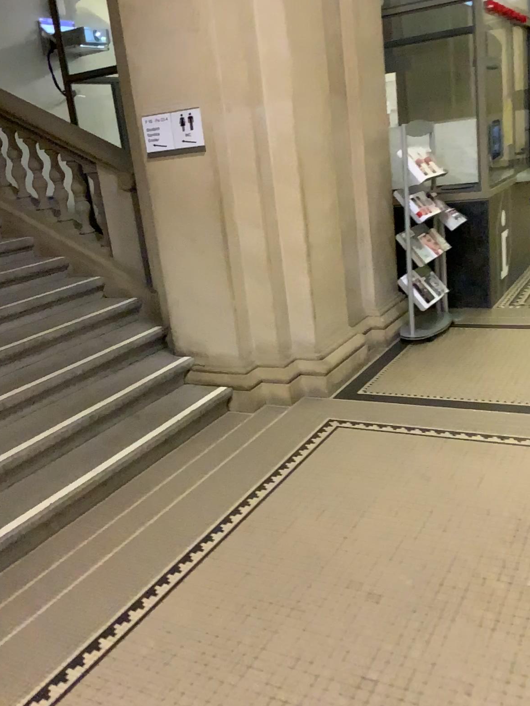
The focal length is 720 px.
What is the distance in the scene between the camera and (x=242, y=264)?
4.40 metres

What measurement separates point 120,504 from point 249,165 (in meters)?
2.14

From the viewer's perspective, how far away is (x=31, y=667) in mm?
2371

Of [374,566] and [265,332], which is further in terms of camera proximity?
[265,332]

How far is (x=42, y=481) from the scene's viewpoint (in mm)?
3406

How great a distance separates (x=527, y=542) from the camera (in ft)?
9.07

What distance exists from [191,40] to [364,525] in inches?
110

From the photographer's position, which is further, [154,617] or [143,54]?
[143,54]

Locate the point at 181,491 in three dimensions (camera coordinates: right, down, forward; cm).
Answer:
(-41, 68, 352)

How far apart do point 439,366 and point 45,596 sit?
2948 mm

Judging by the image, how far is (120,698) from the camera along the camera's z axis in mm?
2207

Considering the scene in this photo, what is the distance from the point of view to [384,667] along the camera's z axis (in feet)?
7.27

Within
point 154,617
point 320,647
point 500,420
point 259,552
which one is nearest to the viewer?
point 320,647

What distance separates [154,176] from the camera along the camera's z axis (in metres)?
4.33

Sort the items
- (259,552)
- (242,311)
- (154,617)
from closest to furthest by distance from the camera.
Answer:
(154,617) → (259,552) → (242,311)

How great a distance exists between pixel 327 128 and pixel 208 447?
2293 millimetres

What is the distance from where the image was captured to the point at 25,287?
194 inches

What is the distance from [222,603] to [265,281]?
2332 millimetres

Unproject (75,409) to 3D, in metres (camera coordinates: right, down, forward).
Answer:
(-1.04, 0.32, 3.96)

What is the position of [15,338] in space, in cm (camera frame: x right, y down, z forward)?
(-152, -9, 436)

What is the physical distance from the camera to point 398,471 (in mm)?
3454

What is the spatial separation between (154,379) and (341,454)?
1337 mm
